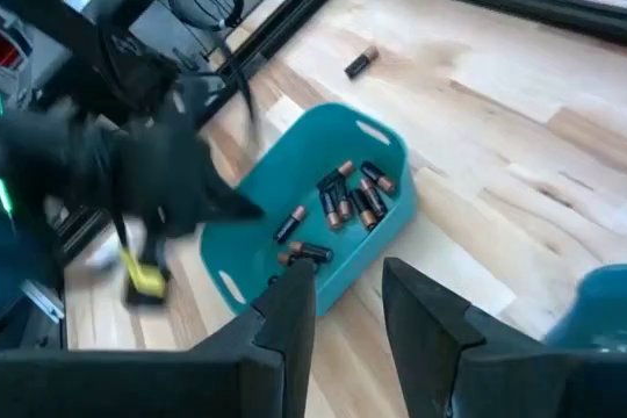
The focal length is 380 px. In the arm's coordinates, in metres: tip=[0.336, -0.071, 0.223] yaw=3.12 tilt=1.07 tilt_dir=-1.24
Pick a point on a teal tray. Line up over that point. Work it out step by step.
Teal tray: at (334, 135)
Where the gripper would land: (493, 394)
Error right in the picture ≈ -0.085 m
Error up in the picture ≈ 0.251 m
Picture right, in the arm's axes = (cos(yaw), sin(yaw)) = (cos(3.12), sin(3.12)) = (-1.000, 0.022)
Picture up, in the arm's axes = (-sin(yaw), cos(yaw)) = (-0.022, -1.000)
Move = error right × picture right + error up × picture up = -0.085 × (-1.000, 0.022) + 0.251 × (-0.022, -1.000) = (0.079, -0.253) m
Goal = tip + move = (0.336, -0.071) + (0.079, -0.253) = (0.415, -0.324) m
Length of the move = √(0.079² + (-0.253)²) = 0.265 m
Lined up to begin with (within 0.02 m)? 0.265 ≥ 0.02, so no
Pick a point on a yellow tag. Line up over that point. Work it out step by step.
Yellow tag: at (146, 276)
Where the gripper would land: (493, 394)
Error right in the picture ≈ -0.168 m
Error up in the picture ≈ 0.060 m
Picture right, in the arm's axes = (cos(yaw), sin(yaw)) = (cos(3.12), sin(3.12)) = (-1.000, 0.022)
Picture up, in the arm's axes = (-sin(yaw), cos(yaw)) = (-0.022, -1.000)
Move = error right × picture right + error up × picture up = -0.168 × (-1.000, 0.022) + 0.060 × (-0.022, -1.000) = (0.167, -0.064) m
Goal = tip + move = (0.336, -0.071) + (0.167, -0.064) = (0.503, -0.135) m
Length of the move = √(0.167² + (-0.064)²) = 0.179 m
Lined up to begin with (within 0.02 m)? 0.179 ≥ 0.02, so no
